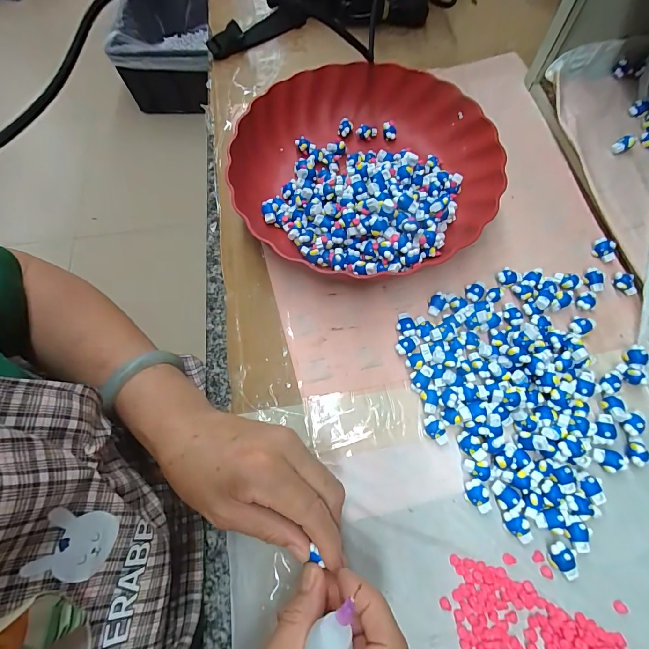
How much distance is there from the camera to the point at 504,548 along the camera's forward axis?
241 millimetres

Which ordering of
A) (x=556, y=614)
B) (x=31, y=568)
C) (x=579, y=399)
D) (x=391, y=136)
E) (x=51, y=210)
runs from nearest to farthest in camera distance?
(x=31, y=568) → (x=556, y=614) → (x=579, y=399) → (x=391, y=136) → (x=51, y=210)

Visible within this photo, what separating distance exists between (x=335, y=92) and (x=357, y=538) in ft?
1.40

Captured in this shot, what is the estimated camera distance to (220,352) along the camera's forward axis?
12.18 inches

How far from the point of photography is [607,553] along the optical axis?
23.8 centimetres

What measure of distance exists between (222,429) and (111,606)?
105 mm

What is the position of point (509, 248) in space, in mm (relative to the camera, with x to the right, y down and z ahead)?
(177, -72, 334)

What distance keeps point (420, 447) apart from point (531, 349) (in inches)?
4.54

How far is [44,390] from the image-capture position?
0.19 meters

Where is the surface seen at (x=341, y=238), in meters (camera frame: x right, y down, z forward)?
(0.015, -0.075, 0.306)

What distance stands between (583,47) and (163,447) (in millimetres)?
553

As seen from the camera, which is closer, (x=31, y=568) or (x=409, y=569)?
(x=31, y=568)

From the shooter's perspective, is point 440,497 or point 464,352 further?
point 464,352

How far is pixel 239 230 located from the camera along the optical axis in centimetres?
34.5

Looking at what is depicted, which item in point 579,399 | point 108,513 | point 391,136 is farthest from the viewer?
point 391,136

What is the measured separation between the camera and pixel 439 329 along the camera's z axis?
11.18 inches

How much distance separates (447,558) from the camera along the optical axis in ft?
0.79

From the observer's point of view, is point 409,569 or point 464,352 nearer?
point 409,569

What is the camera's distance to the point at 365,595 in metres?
0.19

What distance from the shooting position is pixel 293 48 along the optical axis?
46.3 cm

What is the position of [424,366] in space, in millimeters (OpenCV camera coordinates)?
(79, 34, 278)

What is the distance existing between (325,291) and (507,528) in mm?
225

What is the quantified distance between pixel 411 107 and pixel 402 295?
0.22m
